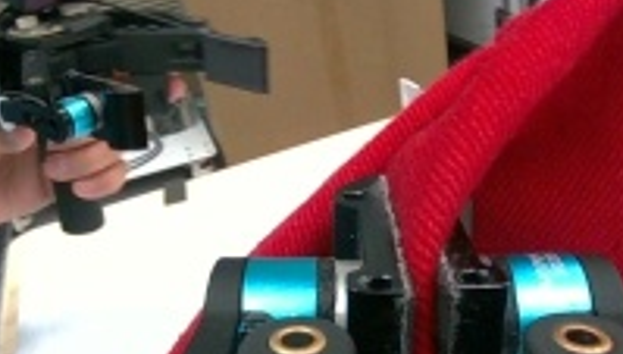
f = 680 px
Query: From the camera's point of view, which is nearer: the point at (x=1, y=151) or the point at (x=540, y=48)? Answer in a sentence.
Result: For the point at (x=1, y=151) versus the point at (x=540, y=48), closer to the camera is the point at (x=540, y=48).
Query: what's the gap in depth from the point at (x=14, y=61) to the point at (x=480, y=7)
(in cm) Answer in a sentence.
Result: The extra depth of the point at (x=480, y=7) over the point at (x=14, y=61) is 200.9 centimeters.
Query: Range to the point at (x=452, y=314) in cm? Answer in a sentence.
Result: Relative to the camera, the point at (x=452, y=314) sits at a depth of 8.0 centimeters.
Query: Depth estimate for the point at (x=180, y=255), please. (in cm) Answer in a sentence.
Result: The z-distance from the camera to the point at (x=180, y=255) is 49.7 centimeters.
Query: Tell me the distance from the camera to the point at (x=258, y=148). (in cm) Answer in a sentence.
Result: The range from the camera to the point at (x=258, y=148) is 204.5 centimeters.
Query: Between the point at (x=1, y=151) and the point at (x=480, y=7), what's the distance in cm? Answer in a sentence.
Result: The segment joining the point at (x=1, y=151) and the point at (x=480, y=7) has a length of 218.6 centimeters.
